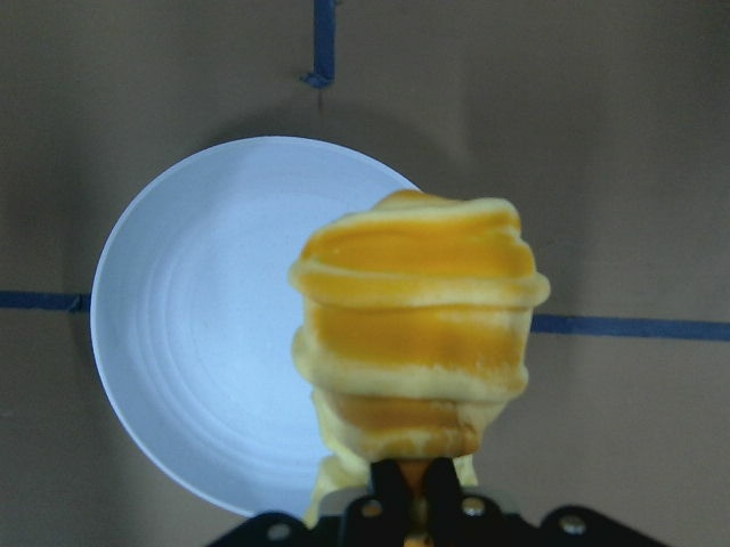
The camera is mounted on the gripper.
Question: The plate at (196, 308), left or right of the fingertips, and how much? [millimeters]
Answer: left: 104 millimeters

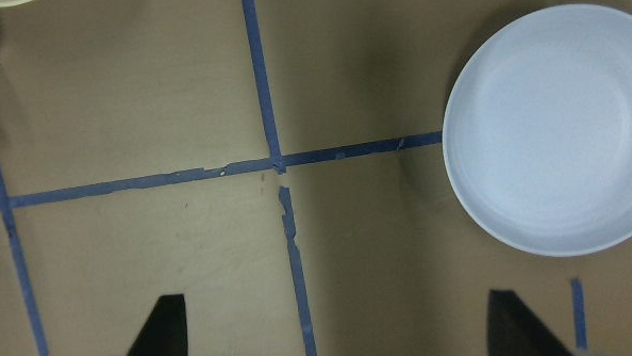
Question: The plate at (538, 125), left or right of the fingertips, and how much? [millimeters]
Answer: right: 188 millimeters

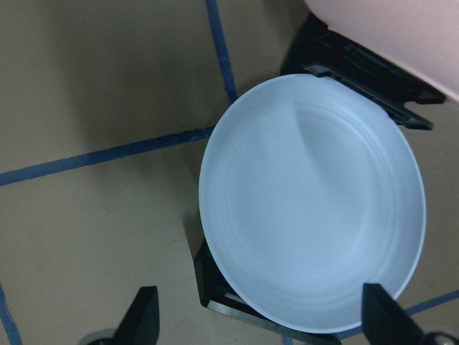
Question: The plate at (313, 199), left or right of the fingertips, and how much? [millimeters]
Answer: right: 59 millimeters

